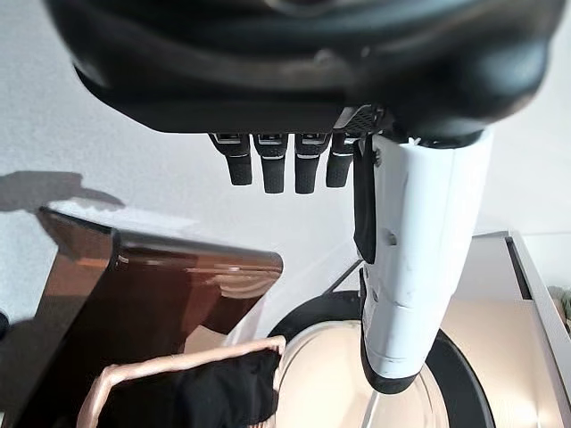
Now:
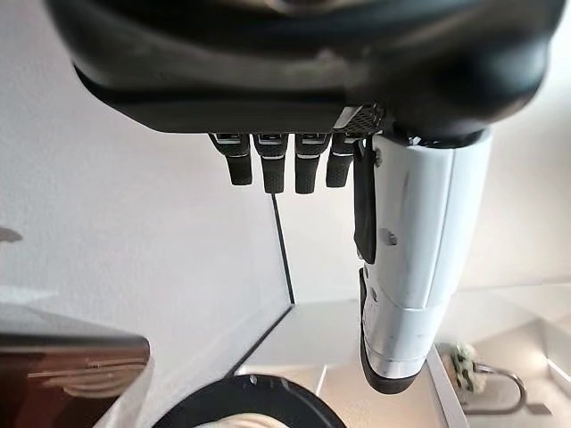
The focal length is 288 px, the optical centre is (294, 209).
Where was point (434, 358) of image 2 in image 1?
[540, 297]
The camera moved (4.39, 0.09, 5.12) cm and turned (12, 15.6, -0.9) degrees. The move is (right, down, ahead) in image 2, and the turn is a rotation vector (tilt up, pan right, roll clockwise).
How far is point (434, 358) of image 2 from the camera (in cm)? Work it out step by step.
In image 1: (540, 297)
Lens distortion: small
With the camera's turn undone = (540, 297) rotated by (-12, -15.6, 0.9) degrees = (439, 350)
Parallax in y = 350 - 358 = -8 px, too small to triangulate
Depth ≈ 80.6 cm
